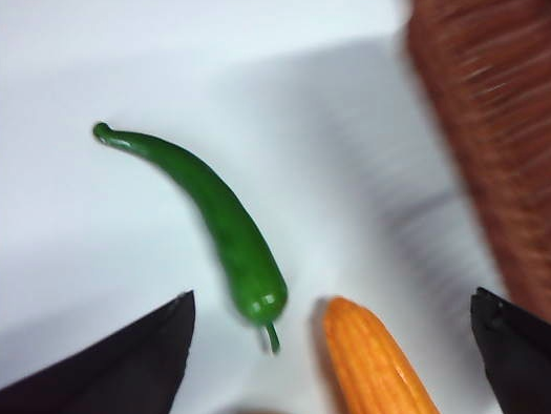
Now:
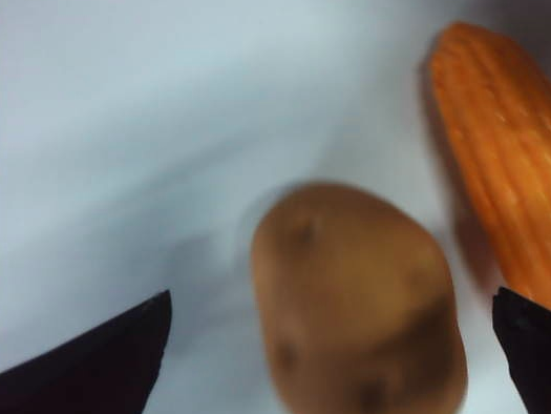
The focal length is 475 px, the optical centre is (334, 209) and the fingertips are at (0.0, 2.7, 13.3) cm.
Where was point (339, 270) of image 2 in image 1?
out of view
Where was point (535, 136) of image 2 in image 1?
[392, 378]
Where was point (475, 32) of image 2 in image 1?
[353, 306]
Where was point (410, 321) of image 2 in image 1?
out of view
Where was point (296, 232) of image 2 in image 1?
out of view
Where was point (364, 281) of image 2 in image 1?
out of view
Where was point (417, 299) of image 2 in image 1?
out of view
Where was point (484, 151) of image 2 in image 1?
[362, 386]
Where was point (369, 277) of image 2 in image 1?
out of view
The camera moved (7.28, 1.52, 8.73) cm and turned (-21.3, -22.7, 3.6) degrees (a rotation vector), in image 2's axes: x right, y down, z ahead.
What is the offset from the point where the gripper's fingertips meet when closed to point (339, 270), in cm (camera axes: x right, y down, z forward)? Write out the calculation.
Same point in image 1: out of view, so can't triangulate
Depth: about 14.1 cm
Right of the camera = (x - centre x) * depth / focal length = (339 - 334) * 14.1 / 475 = 0.1 cm
Down from the camera = (y - centre y) * depth / focal length = (270 - 209) * 14.1 / 475 = 1.8 cm
Offset = (right, down, depth) - fingertips = (0.1, 1.8, 14.1) - (0.0, 2.7, 13.3) = (0.1, -0.9, 0.8) cm
Between the fingers? maybe
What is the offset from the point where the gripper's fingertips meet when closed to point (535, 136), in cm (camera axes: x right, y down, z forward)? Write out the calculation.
Same point in image 1: (392, 378)
Lens distortion: small
Without the rotation = (392, 378) rotated by (21.3, 22.7, -3.6) degrees = (602, 192)
Shift in x = 602 - 535 = 67 px
Pixels from centre = 602 - 334 = 268 px
Depth = (focal length * move right - pixels from centre * move ahead) / shift = (475 * 7.28 - 268 * 8.73) / 67 = (3458 - 2339.64) / 67 = 1118.36 / 67 = 16.7 cm
Right of the camera = (x - centre x) * depth / focal length = (535 - 334) * 16.7 / 475 = 7.1 cm
Down from the camera = (y - centre y) * depth / focal length = (136 - 209) * 16.7 / 475 = -2.6 cm
Offset = (right, down, depth) - fingertips = (7.1, -2.6, 16.7) - (0.0, 2.7, 13.3) = (7.1, -5.3, 3.4) cm
Between the fingers? no
